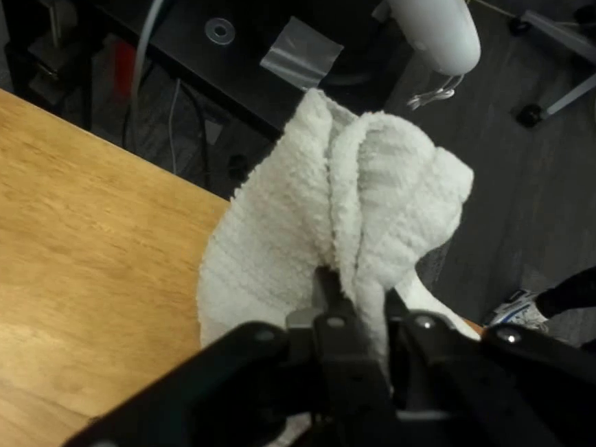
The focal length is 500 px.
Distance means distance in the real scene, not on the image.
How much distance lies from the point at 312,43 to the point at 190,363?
0.272m

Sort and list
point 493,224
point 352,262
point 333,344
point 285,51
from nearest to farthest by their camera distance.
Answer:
point 333,344 < point 352,262 < point 285,51 < point 493,224

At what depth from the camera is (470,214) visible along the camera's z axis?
161.9cm

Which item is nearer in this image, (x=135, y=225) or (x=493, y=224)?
(x=135, y=225)

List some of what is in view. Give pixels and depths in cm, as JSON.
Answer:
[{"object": "towel", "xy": [266, 243], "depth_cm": 16.9}]

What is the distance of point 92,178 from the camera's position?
0.288 meters

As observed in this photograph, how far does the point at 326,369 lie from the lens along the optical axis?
100 mm

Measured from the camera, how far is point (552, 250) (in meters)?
1.688

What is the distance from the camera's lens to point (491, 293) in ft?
5.107

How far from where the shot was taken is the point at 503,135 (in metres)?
1.775

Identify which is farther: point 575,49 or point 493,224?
point 575,49

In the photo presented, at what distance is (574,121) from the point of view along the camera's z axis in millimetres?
1923

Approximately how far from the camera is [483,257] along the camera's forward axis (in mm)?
1587

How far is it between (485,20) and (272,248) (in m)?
2.044

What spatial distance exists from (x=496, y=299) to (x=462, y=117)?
2.014 ft

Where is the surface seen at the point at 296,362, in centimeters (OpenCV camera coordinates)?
(-0.1, 3.3, 12.0)

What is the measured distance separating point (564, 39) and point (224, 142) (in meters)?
1.381

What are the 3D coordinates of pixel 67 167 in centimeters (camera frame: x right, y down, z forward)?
(-13.5, -3.3, 28.5)
